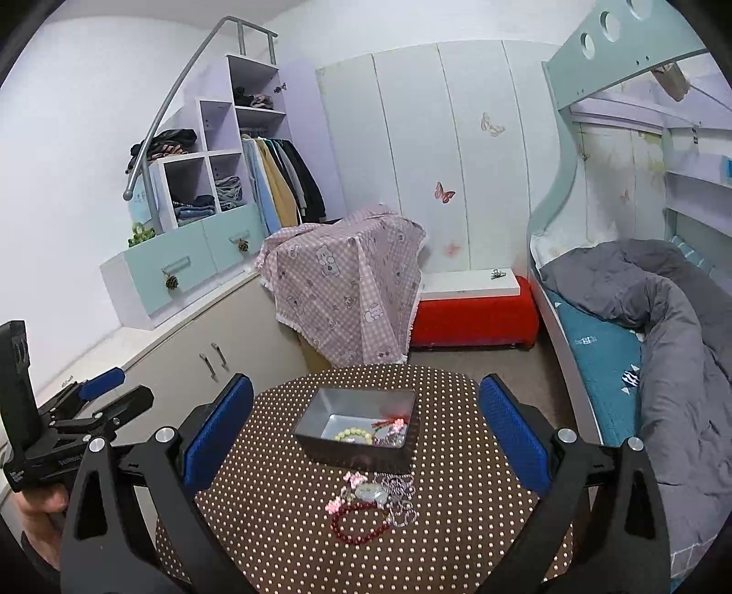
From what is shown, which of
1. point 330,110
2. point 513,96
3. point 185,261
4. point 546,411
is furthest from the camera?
point 330,110

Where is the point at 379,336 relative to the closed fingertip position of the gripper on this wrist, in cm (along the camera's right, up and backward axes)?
(5.7, -11.5, -96.4)

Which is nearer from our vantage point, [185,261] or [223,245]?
[185,261]

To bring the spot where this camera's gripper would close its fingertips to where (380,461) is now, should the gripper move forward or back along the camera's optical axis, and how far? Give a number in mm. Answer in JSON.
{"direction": "forward", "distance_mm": 165}

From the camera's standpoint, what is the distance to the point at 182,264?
0.893 m

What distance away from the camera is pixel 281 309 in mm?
1251

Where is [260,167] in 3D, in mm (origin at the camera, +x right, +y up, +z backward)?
(-517, 647, -1219)

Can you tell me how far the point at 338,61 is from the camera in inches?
51.16

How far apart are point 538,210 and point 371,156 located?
1.046 metres

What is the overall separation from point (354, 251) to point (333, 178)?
0.795m

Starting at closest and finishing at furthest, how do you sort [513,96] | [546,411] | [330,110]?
[546,411] → [513,96] → [330,110]

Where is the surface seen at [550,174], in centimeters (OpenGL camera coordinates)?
(106.7, 71.4, -125.7)

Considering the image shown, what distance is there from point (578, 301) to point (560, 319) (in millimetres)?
121

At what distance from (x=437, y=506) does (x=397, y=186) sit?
163.1 cm

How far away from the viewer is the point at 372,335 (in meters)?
1.092

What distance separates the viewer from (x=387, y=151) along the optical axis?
4.972ft

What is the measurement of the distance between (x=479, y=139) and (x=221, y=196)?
1.390 meters

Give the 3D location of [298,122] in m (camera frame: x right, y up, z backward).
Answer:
(-0.418, 1.095, -1.484)

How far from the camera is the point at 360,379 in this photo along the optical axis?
0.496 meters

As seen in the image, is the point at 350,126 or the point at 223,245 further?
the point at 350,126

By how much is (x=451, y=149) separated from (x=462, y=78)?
1.523 feet

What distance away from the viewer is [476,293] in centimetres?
142.5

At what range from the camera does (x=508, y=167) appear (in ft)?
4.389

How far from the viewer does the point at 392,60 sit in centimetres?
122.8

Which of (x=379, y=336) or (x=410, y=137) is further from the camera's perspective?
(x=410, y=137)

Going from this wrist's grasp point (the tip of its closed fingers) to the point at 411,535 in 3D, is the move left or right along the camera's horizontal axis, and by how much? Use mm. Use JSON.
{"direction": "right", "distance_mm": 49}

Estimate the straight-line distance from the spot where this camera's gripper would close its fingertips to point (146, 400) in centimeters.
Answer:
16.6
